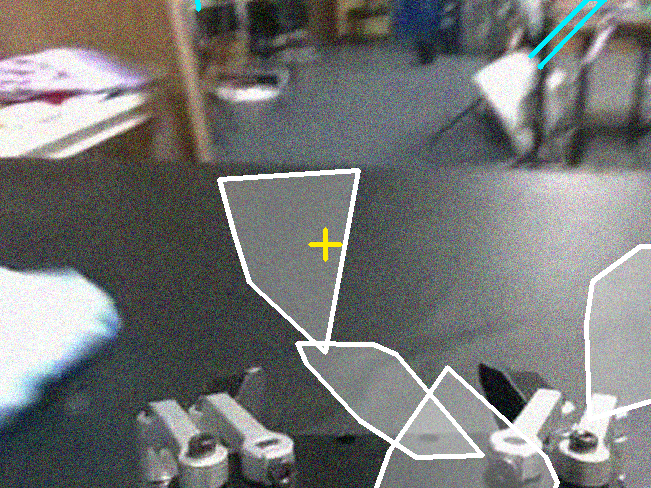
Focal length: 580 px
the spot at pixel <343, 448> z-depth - 16 cm
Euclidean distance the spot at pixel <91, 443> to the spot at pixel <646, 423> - 29 cm
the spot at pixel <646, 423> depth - 30 cm
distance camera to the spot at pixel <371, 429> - 31 cm
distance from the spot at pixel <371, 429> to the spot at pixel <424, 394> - 4 cm
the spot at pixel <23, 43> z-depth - 150 cm
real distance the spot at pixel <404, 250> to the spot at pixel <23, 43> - 140 cm
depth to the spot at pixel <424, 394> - 33 cm
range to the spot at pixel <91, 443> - 30 cm
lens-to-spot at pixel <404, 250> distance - 50 cm
